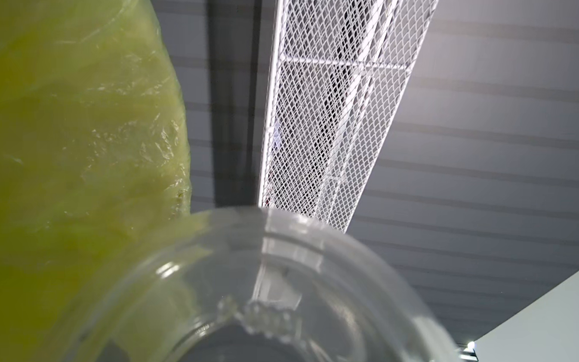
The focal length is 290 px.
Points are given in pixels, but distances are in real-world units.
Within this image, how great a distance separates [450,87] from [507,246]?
33.2 centimetres

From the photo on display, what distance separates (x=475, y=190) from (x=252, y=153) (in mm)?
339

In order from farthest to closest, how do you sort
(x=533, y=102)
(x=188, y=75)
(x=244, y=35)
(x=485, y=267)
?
(x=485, y=267) → (x=533, y=102) → (x=188, y=75) → (x=244, y=35)

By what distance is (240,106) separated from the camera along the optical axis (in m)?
0.394

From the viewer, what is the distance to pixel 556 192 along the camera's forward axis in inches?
19.29

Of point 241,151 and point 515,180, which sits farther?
point 515,180

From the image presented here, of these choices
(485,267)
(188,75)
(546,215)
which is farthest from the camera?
(485,267)

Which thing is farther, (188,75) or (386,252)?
(386,252)

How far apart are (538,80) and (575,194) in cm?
21.0

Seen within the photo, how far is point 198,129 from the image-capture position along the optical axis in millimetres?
411

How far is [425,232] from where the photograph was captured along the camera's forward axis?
0.543 m

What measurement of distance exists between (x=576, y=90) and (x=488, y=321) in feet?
1.760

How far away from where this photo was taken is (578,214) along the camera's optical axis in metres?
0.519

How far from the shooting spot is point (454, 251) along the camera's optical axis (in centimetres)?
57.6

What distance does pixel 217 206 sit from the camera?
0.510m

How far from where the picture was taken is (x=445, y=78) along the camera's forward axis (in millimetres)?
379

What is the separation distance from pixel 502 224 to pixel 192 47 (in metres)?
0.543

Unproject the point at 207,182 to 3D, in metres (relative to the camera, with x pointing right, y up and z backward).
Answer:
(-0.141, -0.003, -0.475)

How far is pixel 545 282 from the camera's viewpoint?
63.1 centimetres

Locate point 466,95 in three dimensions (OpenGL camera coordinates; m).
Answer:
(0.208, 0.096, -0.393)

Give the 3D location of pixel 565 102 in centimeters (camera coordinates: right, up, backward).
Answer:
(31.8, 8.5, -40.3)

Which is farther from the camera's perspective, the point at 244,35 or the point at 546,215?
the point at 546,215

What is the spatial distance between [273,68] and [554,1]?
0.301 m
